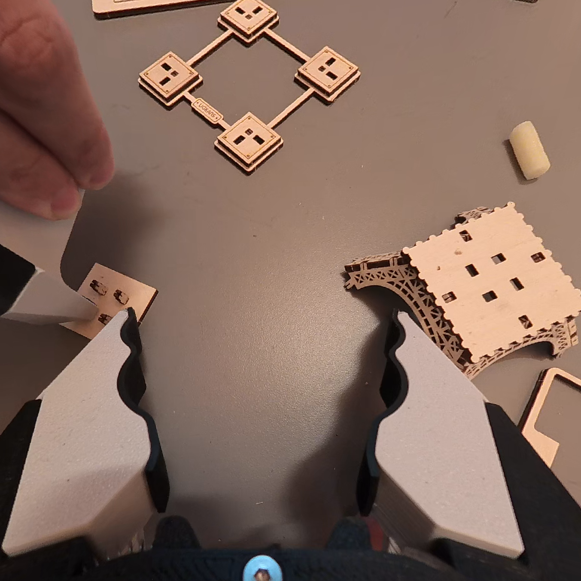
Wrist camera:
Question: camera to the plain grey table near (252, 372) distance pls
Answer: 0.141 m.

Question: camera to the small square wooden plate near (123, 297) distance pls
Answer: 0.148 m.

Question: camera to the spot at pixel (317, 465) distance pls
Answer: 0.128 m.

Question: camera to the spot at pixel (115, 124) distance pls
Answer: 0.186 m.

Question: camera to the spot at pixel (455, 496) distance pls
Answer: 0.062 m.

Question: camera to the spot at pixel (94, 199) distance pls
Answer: 0.168 m.

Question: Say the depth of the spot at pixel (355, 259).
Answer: 0.164 m.

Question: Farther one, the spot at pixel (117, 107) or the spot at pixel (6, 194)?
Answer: The spot at pixel (117, 107).

